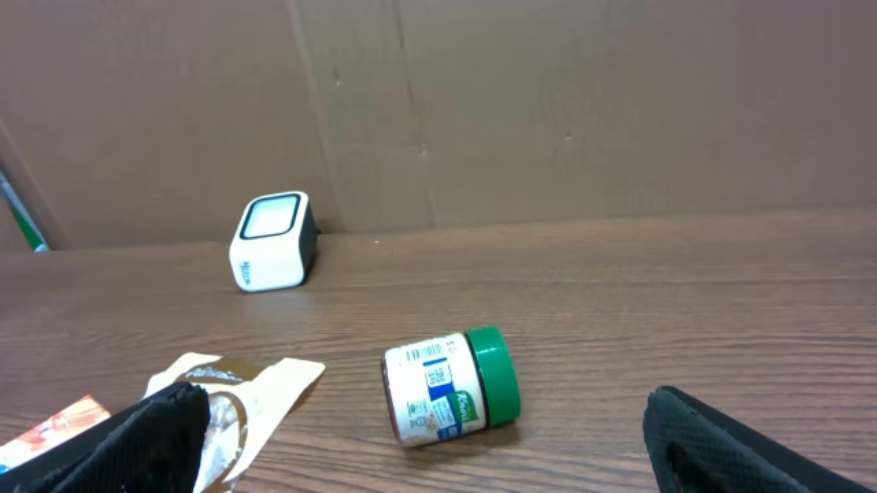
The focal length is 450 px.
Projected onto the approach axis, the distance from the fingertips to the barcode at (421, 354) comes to 0.167 m.
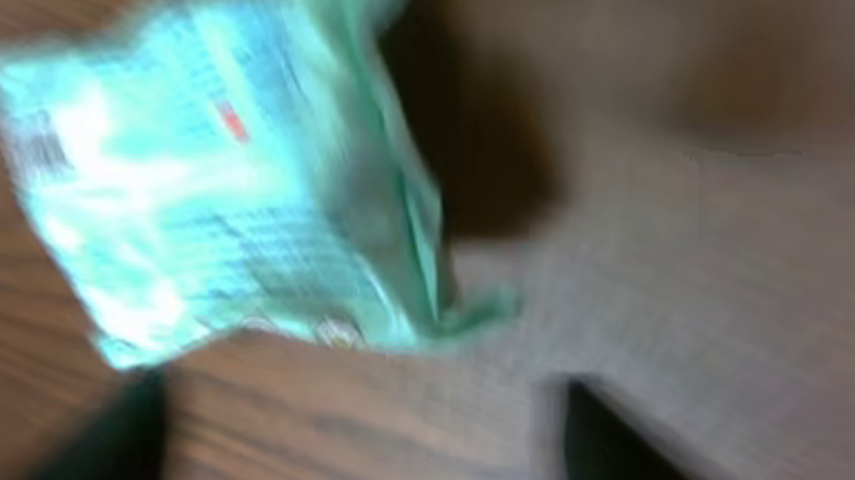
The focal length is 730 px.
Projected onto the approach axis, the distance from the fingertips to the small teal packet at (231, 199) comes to 0.038 m.
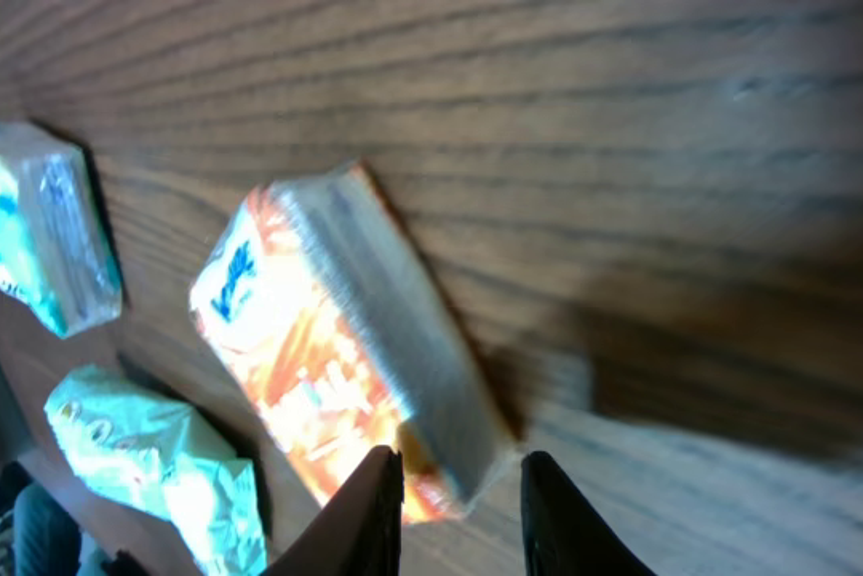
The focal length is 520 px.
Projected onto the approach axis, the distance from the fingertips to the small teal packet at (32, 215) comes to 0.102 m.
